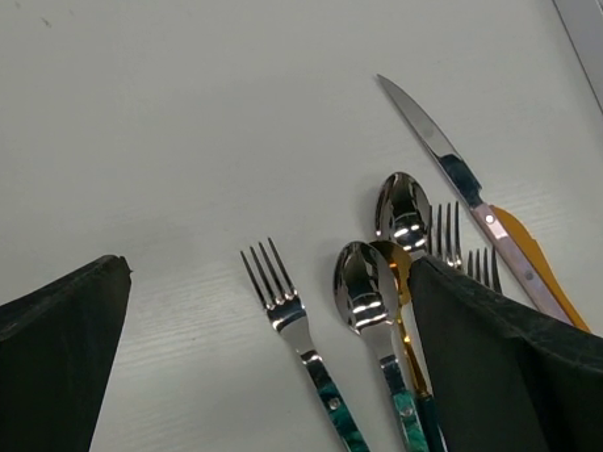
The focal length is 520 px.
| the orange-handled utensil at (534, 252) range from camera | 14in. |
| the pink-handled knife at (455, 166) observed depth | 15in. |
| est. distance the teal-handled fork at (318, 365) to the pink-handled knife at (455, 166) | 7in. |
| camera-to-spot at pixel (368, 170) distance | 14in. |
